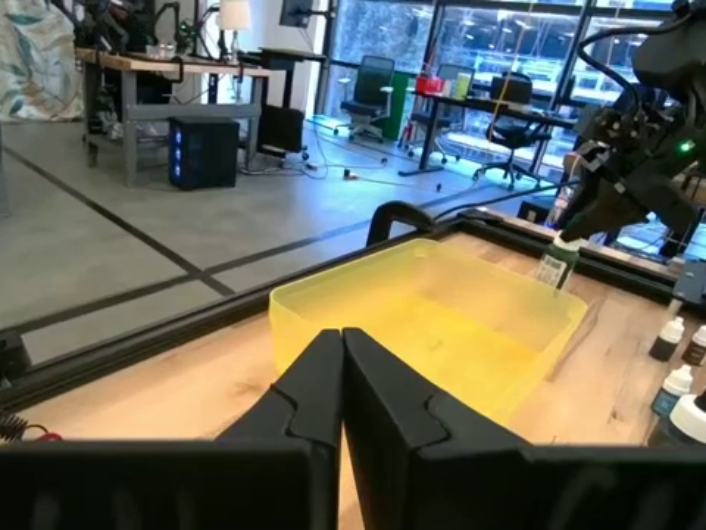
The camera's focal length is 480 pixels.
The white cap seen at 677,383 to the left of the fingertips?
A. Yes B. No
B
Would a person carrying the white cap seen at 677,383 over to the yellow tray seen at 478,326 have to move it toward the right or the left side of the photo?
A. right B. left
B
